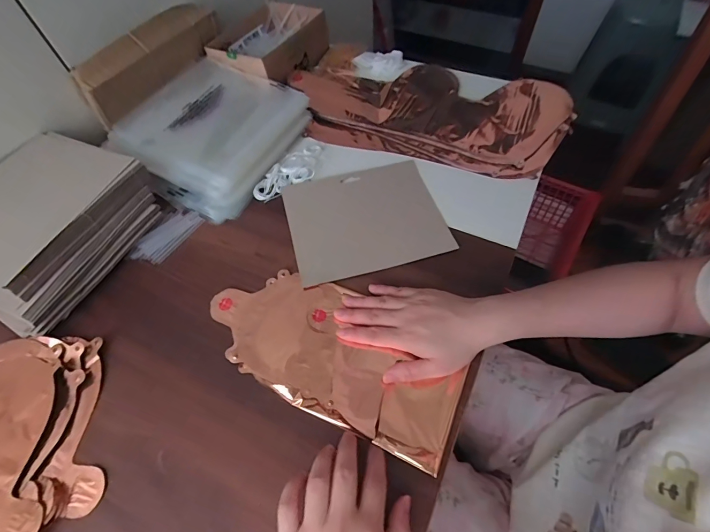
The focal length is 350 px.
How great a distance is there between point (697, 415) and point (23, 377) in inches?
23.12

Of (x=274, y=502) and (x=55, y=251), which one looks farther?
(x=55, y=251)

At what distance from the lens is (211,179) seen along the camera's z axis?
46.5 cm

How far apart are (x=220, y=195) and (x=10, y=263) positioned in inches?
8.93

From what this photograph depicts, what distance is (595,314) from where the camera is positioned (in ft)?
1.119

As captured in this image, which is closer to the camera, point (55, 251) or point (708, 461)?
point (708, 461)

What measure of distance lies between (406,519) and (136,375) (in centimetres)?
29.4

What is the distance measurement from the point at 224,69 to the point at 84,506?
0.595 meters

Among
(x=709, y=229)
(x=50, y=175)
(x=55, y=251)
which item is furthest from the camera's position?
(x=709, y=229)

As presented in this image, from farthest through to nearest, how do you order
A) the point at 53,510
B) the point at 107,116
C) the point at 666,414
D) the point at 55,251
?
1. the point at 107,116
2. the point at 55,251
3. the point at 53,510
4. the point at 666,414

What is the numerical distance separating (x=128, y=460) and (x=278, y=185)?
0.348 meters

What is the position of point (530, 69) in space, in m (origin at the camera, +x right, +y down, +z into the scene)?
(0.981, -1.100, 1.985)

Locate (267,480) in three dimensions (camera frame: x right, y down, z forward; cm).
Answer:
(-7.7, 18.9, 31.2)

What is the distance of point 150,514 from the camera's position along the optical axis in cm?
30.4

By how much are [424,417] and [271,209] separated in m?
0.319

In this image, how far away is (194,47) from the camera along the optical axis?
560 millimetres

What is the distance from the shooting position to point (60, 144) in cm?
45.8

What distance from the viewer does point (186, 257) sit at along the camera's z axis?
1.462 ft

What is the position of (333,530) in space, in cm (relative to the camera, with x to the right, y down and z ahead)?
(-1.5, 18.6, 25.0)

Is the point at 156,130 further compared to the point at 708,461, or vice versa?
the point at 156,130

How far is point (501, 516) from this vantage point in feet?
1.393

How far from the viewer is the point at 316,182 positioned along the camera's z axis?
1.634ft

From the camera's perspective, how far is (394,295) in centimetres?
38.6
